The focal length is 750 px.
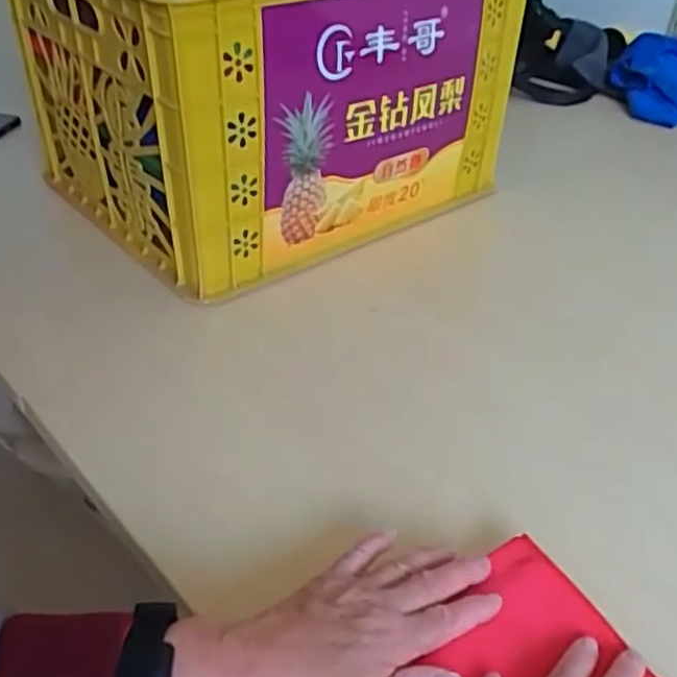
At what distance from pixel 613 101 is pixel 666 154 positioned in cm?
17.5

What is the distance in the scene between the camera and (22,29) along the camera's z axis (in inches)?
34.60

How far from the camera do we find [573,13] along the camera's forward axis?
4.509 feet

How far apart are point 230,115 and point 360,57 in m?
0.155

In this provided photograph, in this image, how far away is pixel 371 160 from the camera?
811mm

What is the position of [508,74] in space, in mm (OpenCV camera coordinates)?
(205, -318, 891)

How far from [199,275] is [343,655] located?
1.472ft

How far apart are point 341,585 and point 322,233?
0.461m

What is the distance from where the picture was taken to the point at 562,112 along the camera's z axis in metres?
1.318

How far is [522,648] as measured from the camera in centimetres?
42.8

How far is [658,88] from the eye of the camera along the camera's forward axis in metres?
1.248

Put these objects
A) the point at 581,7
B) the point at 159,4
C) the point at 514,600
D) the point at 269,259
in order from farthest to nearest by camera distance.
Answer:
1. the point at 581,7
2. the point at 269,259
3. the point at 159,4
4. the point at 514,600

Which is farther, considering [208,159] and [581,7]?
[581,7]

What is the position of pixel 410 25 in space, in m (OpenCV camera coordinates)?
(0.072, -0.313, 0.741)

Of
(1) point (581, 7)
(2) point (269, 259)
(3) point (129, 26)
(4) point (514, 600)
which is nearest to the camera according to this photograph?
(4) point (514, 600)

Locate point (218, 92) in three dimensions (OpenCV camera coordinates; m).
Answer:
(-0.104, -0.215, 0.652)

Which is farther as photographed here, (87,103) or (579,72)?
(579,72)

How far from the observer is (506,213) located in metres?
0.985

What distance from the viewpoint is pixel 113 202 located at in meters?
0.858

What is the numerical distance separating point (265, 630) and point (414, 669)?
0.271 feet

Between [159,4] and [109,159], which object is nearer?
[159,4]

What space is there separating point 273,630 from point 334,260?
0.508 metres

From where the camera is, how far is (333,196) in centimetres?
80.0
